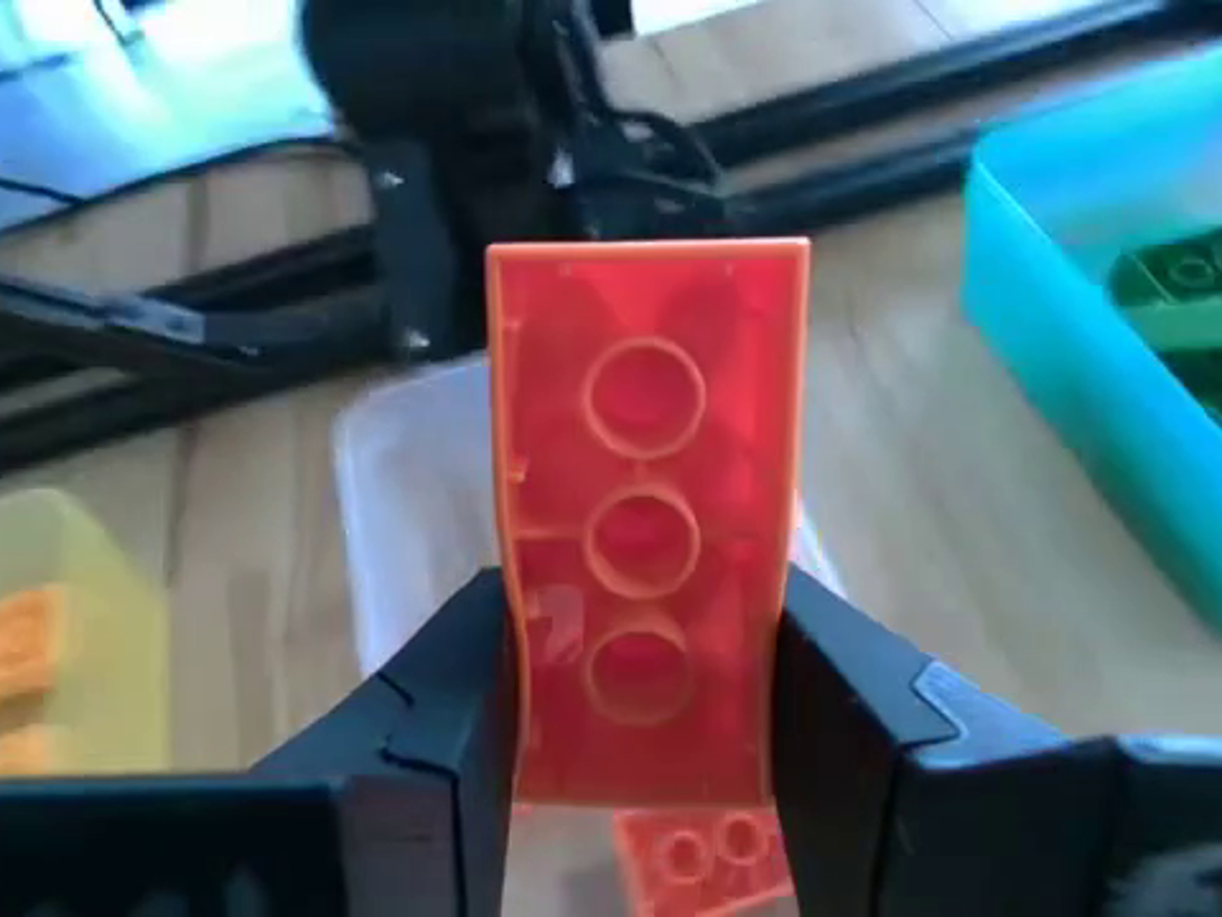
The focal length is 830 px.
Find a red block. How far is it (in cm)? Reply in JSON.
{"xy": [647, 436], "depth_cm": 8.4}
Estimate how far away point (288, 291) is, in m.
0.384
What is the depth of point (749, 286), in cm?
8.0
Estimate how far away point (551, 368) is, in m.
0.084
